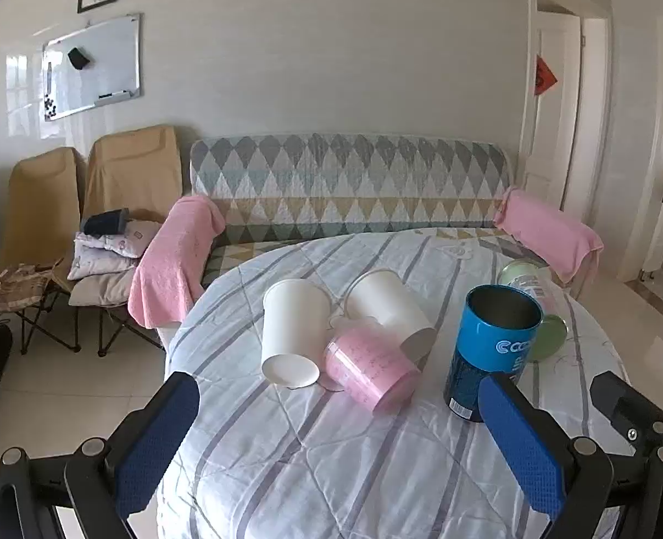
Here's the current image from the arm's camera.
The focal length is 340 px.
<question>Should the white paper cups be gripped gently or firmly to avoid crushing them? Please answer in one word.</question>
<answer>Gently</answer>
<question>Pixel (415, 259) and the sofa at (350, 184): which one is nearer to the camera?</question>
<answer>Pixel (415, 259).</answer>
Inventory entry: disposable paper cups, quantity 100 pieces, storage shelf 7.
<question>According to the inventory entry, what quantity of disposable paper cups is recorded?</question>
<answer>The recorded quantity is 100 pieces.</answer>
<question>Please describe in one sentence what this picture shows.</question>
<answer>The picture shows a living room in which two robot grippers are positioned near a cloth-covered table holding several cups and cans, with a sofa and folding chairs behind it.</answer>
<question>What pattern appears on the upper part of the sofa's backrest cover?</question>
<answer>It has a pattern of diamond shapes.</answer>
